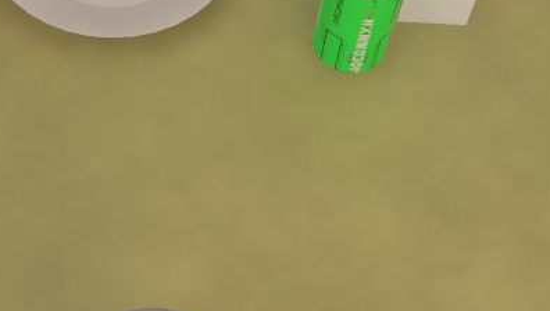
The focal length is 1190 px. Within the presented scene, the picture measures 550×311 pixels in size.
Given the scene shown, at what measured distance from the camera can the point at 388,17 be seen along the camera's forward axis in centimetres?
80.3

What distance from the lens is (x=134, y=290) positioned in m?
0.74

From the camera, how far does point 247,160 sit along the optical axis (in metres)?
0.80

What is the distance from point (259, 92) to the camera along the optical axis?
0.83 m

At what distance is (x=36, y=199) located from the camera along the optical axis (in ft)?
2.53

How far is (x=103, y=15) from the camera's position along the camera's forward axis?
84.4 cm

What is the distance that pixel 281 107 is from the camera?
830 mm
